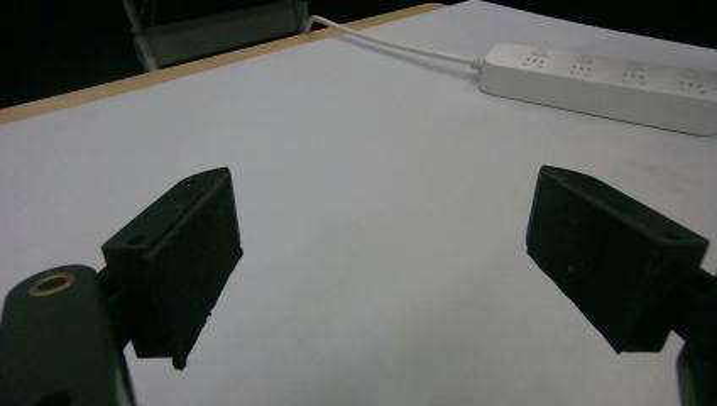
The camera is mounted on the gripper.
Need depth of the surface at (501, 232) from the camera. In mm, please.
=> About 231 mm.
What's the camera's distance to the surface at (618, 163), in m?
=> About 0.283 m.
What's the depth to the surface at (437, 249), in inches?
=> About 8.7 in.
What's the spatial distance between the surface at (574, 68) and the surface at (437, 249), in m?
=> About 0.255 m.
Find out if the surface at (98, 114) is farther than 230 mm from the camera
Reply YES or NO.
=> YES.
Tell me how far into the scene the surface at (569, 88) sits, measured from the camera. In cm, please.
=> About 33.8 cm.
